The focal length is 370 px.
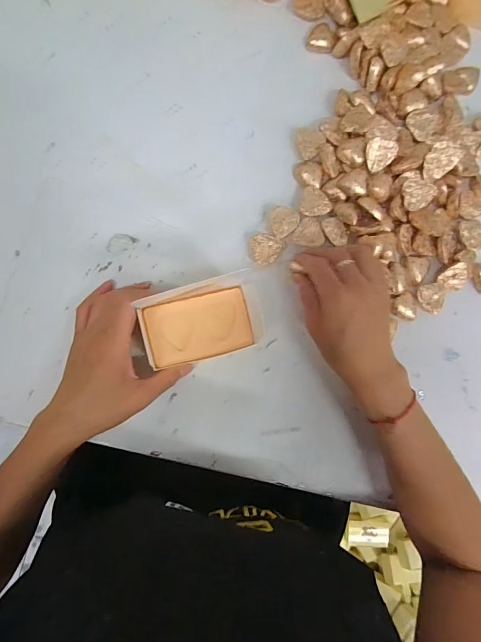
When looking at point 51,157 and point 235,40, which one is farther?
point 235,40

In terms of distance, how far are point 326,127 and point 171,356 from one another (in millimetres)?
292

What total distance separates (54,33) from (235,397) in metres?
0.41

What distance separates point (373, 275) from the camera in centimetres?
32.8

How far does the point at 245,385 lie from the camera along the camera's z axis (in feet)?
1.25

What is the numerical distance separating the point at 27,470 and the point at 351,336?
0.29 meters

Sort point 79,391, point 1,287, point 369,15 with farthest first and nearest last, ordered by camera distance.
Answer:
point 369,15, point 1,287, point 79,391

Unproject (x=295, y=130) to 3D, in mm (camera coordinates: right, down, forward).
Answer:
(60, -206, 401)

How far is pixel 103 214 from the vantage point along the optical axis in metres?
0.37

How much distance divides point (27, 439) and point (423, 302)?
408 millimetres

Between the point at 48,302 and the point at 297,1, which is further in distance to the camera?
the point at 297,1

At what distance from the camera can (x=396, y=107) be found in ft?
1.36

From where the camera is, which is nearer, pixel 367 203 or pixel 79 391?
pixel 79 391

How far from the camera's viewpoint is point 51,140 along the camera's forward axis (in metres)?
0.36

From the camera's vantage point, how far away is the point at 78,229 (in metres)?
0.36

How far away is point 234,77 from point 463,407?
0.44 m

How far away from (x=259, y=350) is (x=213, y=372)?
0.171 feet

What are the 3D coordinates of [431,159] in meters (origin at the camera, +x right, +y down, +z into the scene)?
(0.200, -0.169, 0.391)

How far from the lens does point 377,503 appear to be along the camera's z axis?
0.38m

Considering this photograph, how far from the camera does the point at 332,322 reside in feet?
1.06

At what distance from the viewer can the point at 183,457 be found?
0.37 m

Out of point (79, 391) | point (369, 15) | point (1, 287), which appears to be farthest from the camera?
point (369, 15)

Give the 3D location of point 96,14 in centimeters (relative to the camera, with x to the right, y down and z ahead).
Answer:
(-15.0, -32.1, 39.0)
